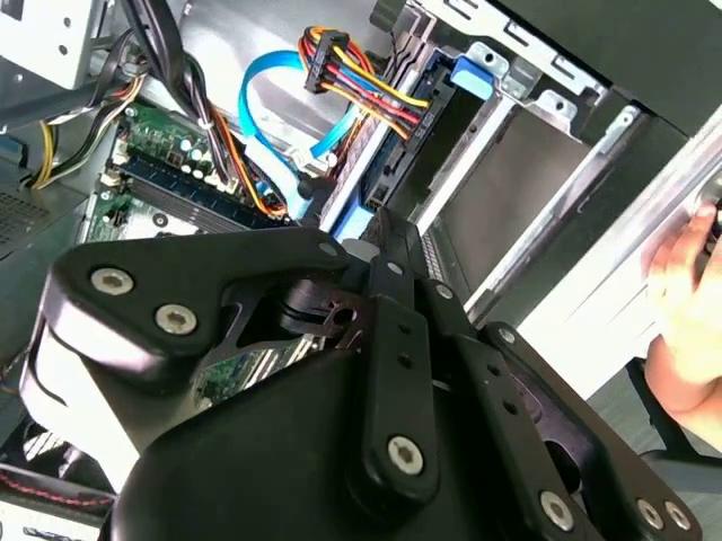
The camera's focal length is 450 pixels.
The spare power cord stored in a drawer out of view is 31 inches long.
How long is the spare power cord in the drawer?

31 inches

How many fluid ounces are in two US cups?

There are 16 US fluid ounces in two US cups.

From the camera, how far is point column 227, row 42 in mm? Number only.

310

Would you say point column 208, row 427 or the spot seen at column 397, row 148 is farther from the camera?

spot seen at column 397, row 148

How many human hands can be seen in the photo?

One human hand can be seen, at the right edge.

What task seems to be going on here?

A robot gripper seems to be working on the inside of an open desktop computer, perhaps handling its parts or cables.

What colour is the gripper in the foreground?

Mostly black

